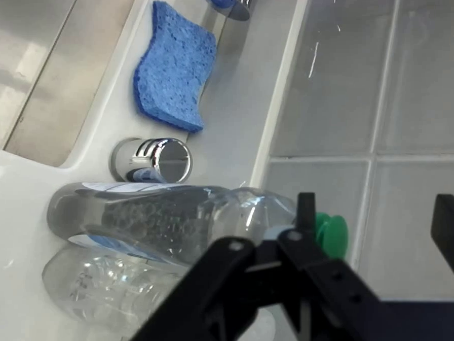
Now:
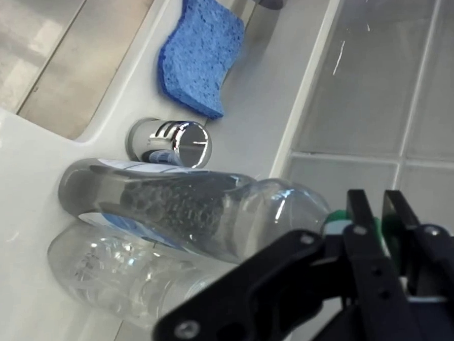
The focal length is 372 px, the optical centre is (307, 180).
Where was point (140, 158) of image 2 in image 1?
[124, 177]
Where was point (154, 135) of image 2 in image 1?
[135, 155]
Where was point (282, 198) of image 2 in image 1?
[252, 205]
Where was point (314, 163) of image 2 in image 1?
[292, 166]
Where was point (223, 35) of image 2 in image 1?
[196, 50]
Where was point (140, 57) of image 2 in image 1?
[115, 80]
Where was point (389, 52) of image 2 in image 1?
[355, 52]
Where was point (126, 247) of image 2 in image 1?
[119, 264]
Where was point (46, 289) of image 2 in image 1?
[45, 311]
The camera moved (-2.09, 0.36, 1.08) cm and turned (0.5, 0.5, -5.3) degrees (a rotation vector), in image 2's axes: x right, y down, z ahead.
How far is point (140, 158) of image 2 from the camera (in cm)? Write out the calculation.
Match in image 1: (124, 177)
Lens distortion: small
With the camera's turn undone = (124, 177) rotated by (-0.5, -0.5, 5.3) degrees = (121, 163)
Shift in x = 121 - 140 = -19 px
Pixels from centre = 121 - 307 = -186 px
Depth = (focal length * move right - pixels from centre * move ahead) / shift = (372 * (-2.09) - (-186) * 1.08) / (-19) = (-777.48 - (-200.88)) / (-19) = -576.6 / (-19) = 30.3 cm
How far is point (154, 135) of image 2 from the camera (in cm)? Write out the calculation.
Match in image 1: (135, 155)
Lens distortion: small
With the camera's turn undone = (135, 155) rotated by (-0.5, -0.5, 5.3) degrees = (134, 142)
Shift in x = 134 - 154 = -20 px
Pixels from centre = 134 - 307 = -173 px
Depth = (focal length * move right - pixels from centre * move ahead) / shift = (372 * (-2.09) - (-173) * 1.08) / (-20) = (-777.48 - (-186.84)) / (-20) = -590.64 / (-20) = 29.5 cm
